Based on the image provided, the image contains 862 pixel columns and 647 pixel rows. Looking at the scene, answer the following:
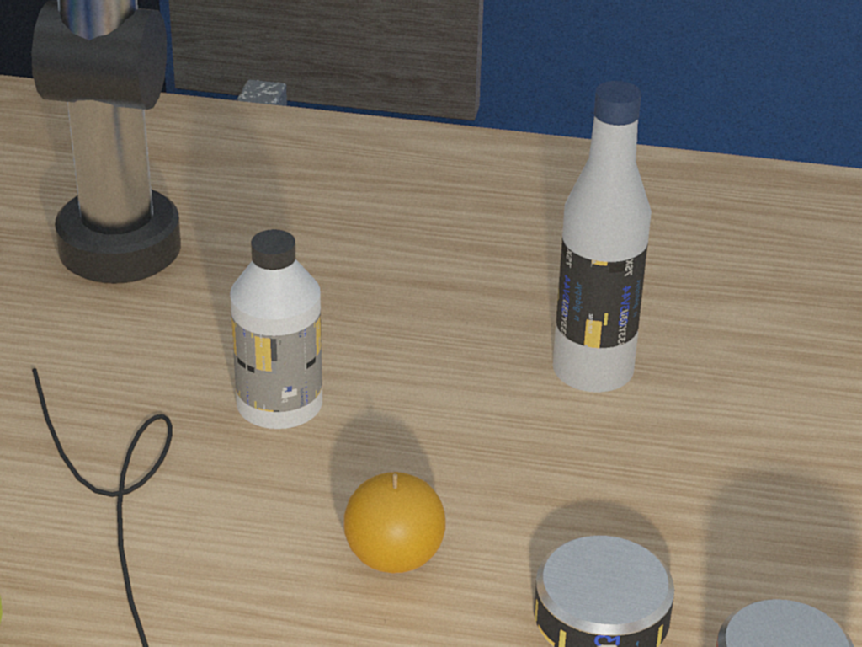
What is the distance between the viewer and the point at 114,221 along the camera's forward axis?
140.8 cm

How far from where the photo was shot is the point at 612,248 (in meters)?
1.252

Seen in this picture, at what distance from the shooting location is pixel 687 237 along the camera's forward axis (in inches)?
58.67

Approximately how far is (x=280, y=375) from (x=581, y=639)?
0.964ft

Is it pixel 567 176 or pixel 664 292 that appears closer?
pixel 664 292

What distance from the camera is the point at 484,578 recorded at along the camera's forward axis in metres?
1.172

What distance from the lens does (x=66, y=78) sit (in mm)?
1326

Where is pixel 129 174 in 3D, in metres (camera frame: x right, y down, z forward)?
(-0.229, -0.113, 1.389)

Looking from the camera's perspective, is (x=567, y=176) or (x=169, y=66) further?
(x=169, y=66)

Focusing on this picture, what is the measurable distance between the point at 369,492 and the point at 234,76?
2112 millimetres

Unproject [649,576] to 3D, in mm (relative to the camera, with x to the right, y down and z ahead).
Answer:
(134, 156, 1127)

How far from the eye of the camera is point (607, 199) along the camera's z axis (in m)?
1.237

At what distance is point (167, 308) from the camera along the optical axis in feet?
4.587

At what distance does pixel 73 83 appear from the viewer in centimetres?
132.9

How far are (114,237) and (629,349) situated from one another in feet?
1.339

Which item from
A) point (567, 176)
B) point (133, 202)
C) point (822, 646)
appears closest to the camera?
point (822, 646)

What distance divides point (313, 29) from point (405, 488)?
203.7 cm
